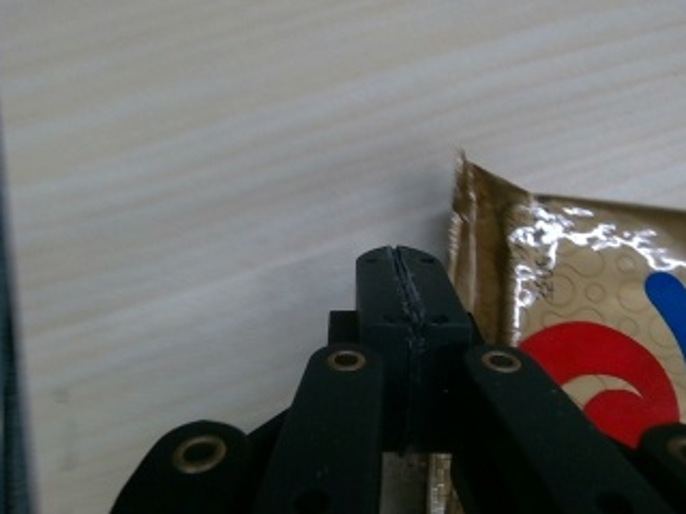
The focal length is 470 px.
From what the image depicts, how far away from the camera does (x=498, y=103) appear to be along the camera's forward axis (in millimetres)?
175

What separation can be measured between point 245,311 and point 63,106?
0.369ft

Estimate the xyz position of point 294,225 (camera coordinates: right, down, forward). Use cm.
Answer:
(-1.7, -1.1, 16.7)

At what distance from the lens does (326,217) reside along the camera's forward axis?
0.168 m

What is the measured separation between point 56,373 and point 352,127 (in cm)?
13.5

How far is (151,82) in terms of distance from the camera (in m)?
0.184

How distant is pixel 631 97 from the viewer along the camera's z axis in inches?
6.81

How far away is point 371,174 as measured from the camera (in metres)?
0.171

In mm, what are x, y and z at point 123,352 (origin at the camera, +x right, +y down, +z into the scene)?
(-74, 32, 159)

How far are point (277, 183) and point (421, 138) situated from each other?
0.056m

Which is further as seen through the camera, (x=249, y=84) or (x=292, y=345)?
(x=249, y=84)

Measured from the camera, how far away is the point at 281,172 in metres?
0.173

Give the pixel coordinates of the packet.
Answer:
[637, 311]

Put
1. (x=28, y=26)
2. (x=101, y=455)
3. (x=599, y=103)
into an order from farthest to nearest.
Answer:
(x=28, y=26) → (x=599, y=103) → (x=101, y=455)

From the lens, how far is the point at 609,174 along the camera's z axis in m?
0.167

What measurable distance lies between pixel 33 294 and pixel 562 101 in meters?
0.206

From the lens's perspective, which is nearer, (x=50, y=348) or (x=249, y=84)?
(x=50, y=348)

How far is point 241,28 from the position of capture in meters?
0.188
